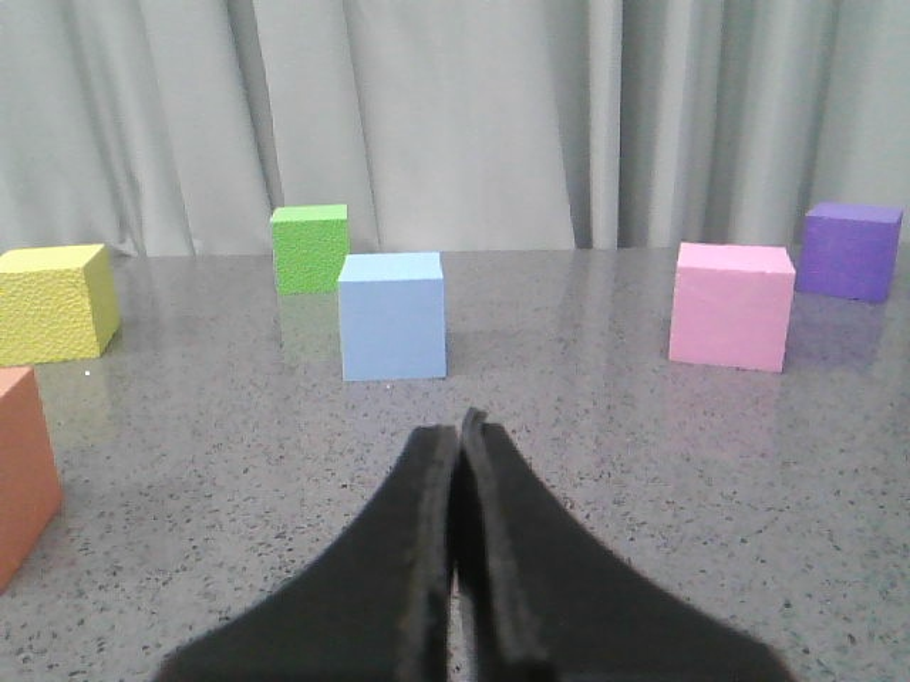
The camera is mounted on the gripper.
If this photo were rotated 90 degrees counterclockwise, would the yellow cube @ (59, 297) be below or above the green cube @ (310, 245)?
below
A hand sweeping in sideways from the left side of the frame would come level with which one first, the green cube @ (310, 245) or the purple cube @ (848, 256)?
the green cube
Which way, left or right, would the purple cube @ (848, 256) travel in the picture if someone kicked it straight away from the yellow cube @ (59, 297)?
right
